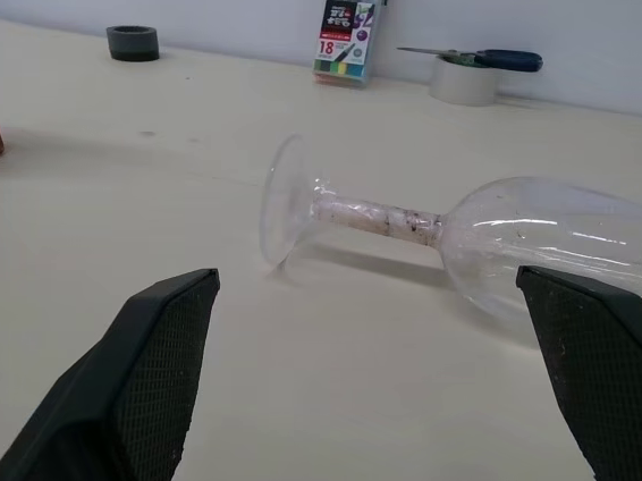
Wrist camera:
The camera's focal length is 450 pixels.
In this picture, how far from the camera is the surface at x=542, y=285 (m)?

about 0.093 metres

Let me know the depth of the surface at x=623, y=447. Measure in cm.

about 6.8 centimetres

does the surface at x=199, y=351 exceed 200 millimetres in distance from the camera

no

